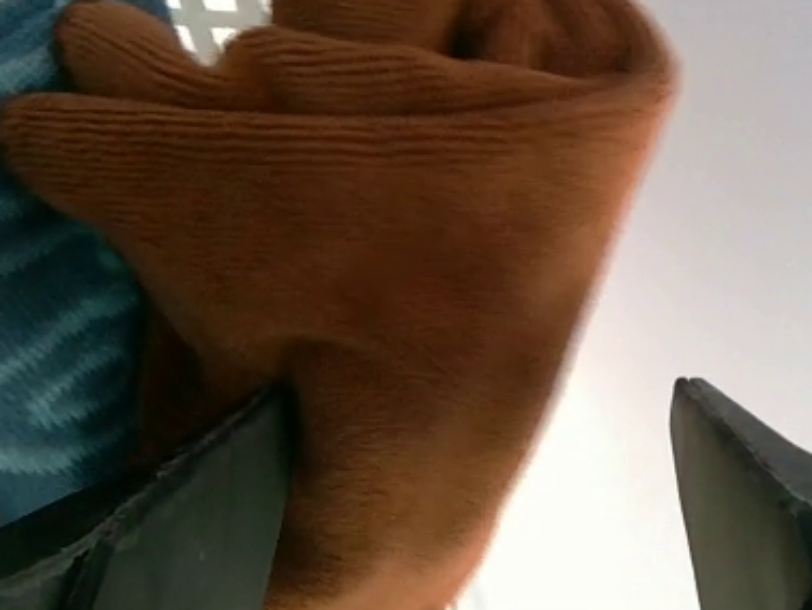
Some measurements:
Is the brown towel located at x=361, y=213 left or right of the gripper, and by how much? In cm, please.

That's 1.4 cm left.

